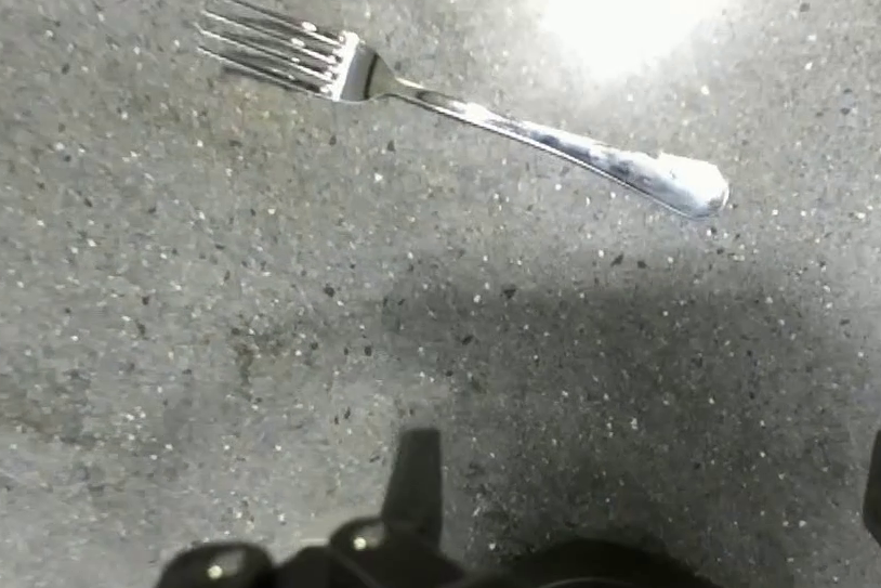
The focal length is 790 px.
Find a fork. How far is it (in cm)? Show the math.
Position in the image: (539, 135)
Endpoints: (199, 22), (729, 192)
Size in pixels = sqrt((729 - 199)^2 + (192 - 22)^2) = 557 px
Actual size: about 20.7 cm
Depth = focal length * actual size / size in pixels = 790 * 20.7 / 557 = 29.4 cm
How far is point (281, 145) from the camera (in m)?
0.305
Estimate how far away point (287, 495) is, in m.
0.346
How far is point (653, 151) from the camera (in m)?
0.294
